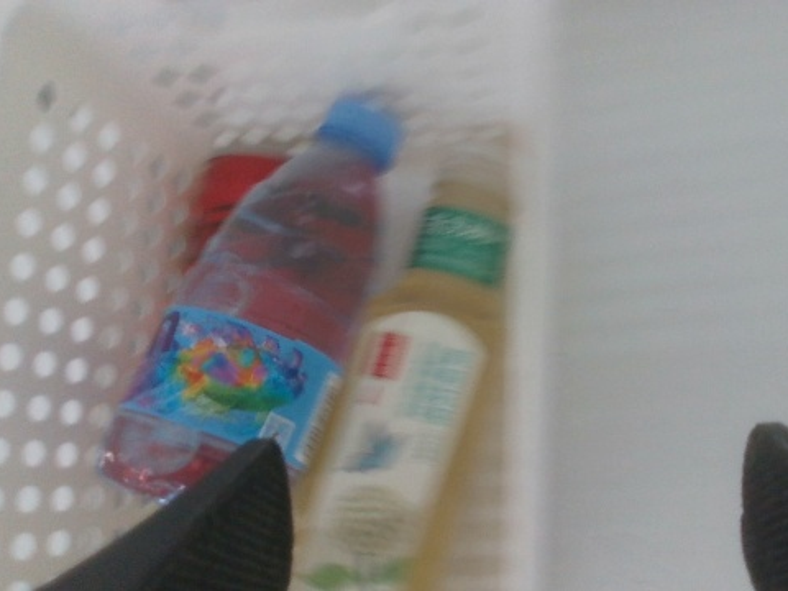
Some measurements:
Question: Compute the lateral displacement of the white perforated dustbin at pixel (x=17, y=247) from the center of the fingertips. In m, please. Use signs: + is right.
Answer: -0.154

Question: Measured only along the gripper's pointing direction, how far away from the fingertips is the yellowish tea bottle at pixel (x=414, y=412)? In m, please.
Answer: 0.124

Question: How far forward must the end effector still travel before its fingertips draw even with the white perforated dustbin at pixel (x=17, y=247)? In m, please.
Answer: 0.127

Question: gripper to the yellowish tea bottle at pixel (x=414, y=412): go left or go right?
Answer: left

